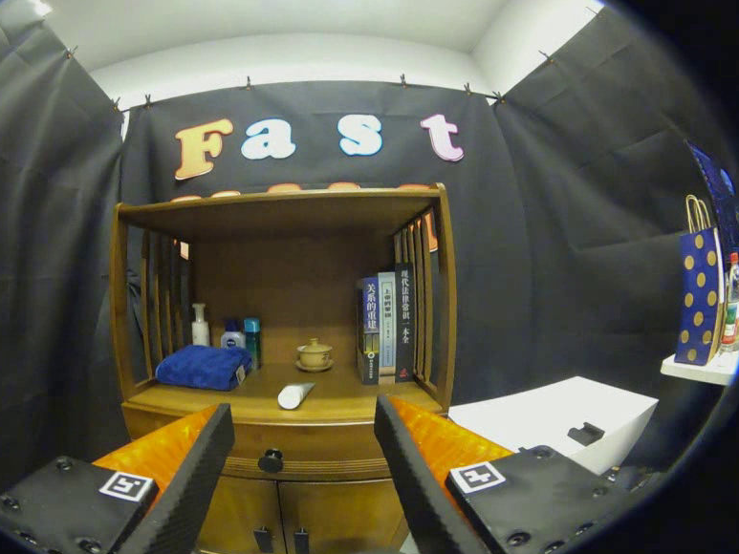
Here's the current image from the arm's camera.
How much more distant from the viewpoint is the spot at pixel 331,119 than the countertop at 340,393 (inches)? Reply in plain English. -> Taking the countertop at 340,393 as the reference, the spot at pixel 331,119 is farther away by 31.0 inches.
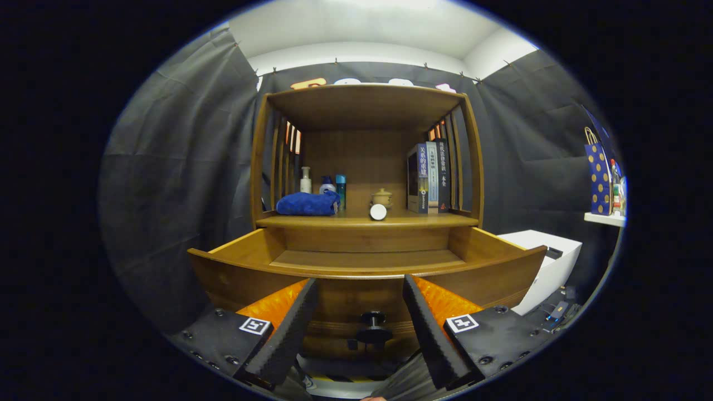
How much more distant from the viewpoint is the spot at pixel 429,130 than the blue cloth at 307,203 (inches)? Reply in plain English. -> Taking the blue cloth at 307,203 as the reference, the spot at pixel 429,130 is farther away by 6.3 inches.
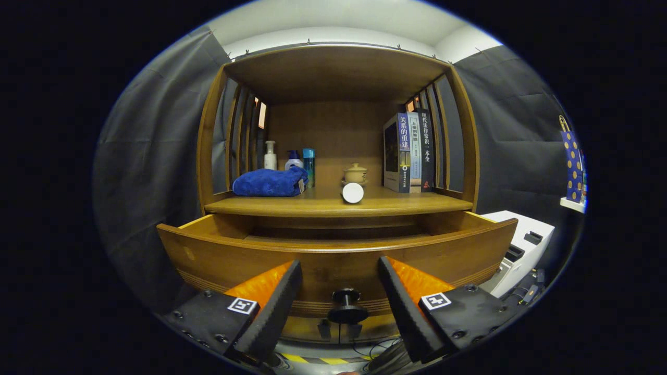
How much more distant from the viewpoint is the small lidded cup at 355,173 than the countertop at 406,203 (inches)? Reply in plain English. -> Taking the countertop at 406,203 as the reference, the small lidded cup at 355,173 is farther away by 9.4 inches.
